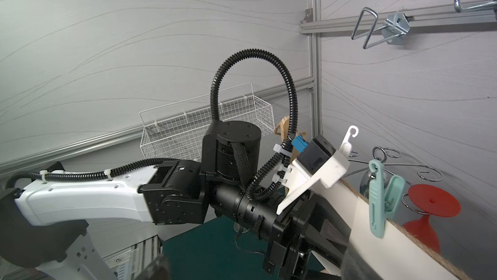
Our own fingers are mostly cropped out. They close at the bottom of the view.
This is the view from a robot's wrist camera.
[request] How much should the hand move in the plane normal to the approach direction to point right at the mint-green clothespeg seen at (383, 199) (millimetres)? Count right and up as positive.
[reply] 118, -41
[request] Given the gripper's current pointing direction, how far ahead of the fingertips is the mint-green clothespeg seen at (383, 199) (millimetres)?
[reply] 92
